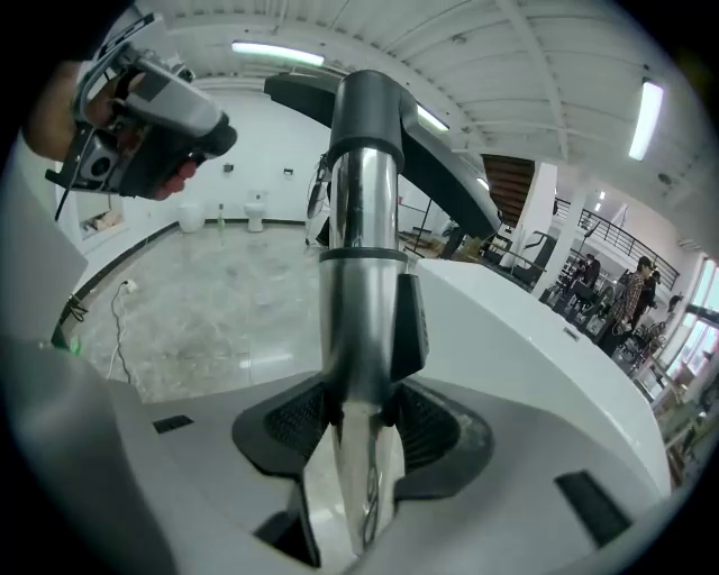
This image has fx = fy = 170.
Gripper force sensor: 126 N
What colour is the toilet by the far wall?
White
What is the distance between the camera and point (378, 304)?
Roughly 0.07 m from the viewpoint.
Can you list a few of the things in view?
Metal column, toilet, ceiling lights, railing, people, cables
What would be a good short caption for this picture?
Fisheye view of a bright indoor workspace
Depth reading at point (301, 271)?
I'd estimate 1.66 m.
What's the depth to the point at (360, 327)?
Looks like 0.07 m.
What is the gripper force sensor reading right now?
The gripper force sensor reads 126 N.
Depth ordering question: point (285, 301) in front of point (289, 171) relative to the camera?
Yes.
